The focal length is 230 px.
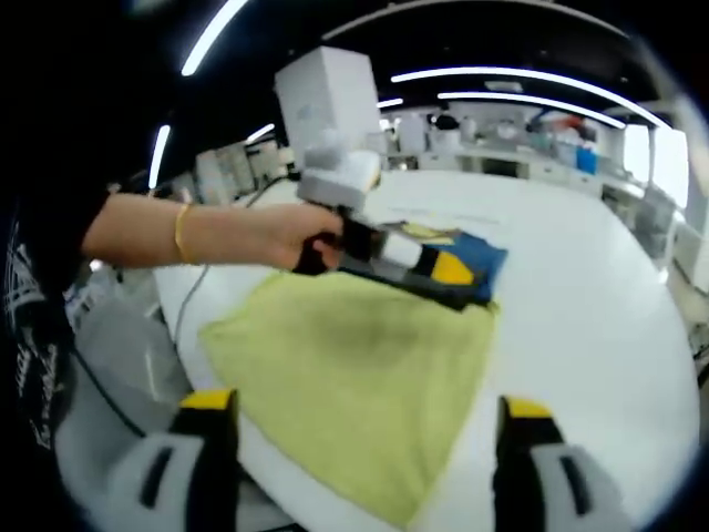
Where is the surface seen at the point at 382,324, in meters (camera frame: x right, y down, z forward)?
(0.022, 0.041, 0.261)

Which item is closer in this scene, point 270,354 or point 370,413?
point 370,413

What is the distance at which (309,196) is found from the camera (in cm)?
18.6

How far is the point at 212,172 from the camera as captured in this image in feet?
14.20

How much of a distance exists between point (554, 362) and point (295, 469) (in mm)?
256

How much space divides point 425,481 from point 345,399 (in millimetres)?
101

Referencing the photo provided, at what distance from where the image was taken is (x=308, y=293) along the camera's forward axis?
337 mm

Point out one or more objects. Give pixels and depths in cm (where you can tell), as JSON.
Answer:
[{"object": "yellow-green template cloth", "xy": [355, 366], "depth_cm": 22.1}, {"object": "table", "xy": [598, 288]}, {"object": "garment", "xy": [474, 251], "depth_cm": 34.8}, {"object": "bracelet", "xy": [180, 231]}]

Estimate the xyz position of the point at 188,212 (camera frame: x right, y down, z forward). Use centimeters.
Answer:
(-15.4, -6.7, 15.4)

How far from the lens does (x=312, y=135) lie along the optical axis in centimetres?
256.5

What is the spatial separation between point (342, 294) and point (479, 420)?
0.23 m

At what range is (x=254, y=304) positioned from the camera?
0.34m

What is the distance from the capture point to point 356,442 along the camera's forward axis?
0.16m

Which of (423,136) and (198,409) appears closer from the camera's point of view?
(198,409)

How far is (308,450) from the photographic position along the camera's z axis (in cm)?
15.3

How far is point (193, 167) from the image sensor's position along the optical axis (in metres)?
3.92

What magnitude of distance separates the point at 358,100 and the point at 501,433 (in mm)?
3535

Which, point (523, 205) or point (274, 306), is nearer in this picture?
point (274, 306)
